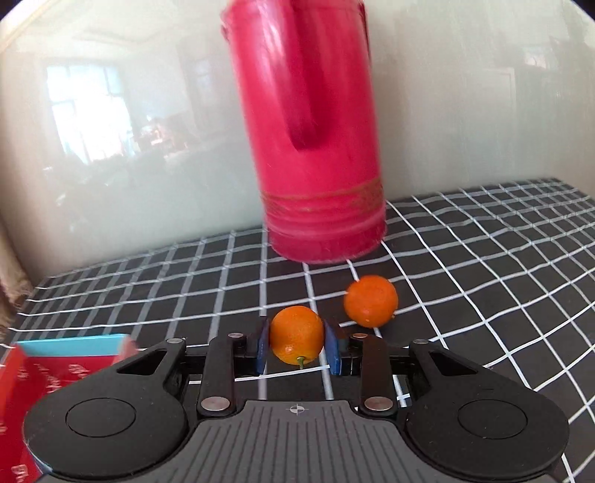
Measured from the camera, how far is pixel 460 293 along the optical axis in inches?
8.54

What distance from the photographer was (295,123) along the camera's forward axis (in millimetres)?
197

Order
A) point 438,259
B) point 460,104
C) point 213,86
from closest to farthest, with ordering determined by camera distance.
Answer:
1. point 438,259
2. point 213,86
3. point 460,104

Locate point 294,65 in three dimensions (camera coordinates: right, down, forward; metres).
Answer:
(-0.002, -0.139, 0.168)

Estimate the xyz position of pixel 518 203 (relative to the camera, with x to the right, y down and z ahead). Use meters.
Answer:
(0.349, -0.085, 0.328)

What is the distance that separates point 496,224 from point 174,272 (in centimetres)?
42.3

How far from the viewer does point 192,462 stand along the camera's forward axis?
0.133ft

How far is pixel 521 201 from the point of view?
0.33 meters

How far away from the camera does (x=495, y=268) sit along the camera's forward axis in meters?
0.23

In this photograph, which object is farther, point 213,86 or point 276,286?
point 213,86

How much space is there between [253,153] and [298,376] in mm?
219

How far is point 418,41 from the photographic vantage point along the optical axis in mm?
287

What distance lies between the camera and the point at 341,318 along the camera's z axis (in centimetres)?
22.4

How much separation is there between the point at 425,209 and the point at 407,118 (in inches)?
5.53

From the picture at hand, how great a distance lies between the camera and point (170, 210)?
394 mm

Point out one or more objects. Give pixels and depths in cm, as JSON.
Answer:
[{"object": "small orange mandarin", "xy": [296, 334], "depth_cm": 12.4}, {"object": "black checked tablecloth", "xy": [149, 294], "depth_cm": 29.7}, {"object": "red thermos", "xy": [312, 149], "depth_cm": 23.0}]

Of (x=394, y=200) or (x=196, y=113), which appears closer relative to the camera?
(x=196, y=113)

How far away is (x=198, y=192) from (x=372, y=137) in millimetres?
258
